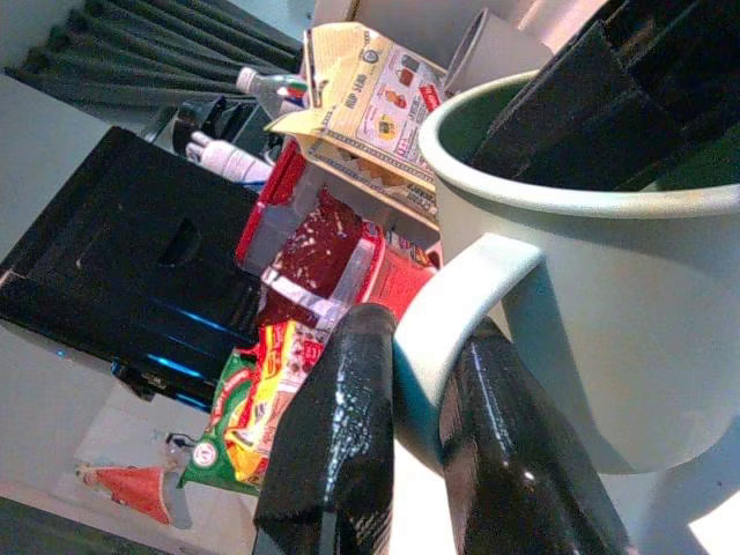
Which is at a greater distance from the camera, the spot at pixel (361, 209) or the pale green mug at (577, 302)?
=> The spot at pixel (361, 209)
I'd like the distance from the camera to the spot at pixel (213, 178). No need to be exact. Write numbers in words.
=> Six hundred seventy-nine millimetres
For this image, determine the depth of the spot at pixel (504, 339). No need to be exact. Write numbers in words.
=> Eighty-one millimetres
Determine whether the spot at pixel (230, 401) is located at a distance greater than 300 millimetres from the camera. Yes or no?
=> Yes
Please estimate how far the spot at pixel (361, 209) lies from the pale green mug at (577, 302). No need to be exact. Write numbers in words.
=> Four hundred ninety-seven millimetres
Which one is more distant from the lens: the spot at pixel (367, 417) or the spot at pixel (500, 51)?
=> The spot at pixel (500, 51)
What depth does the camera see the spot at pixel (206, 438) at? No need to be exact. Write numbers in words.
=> Five hundred nine millimetres
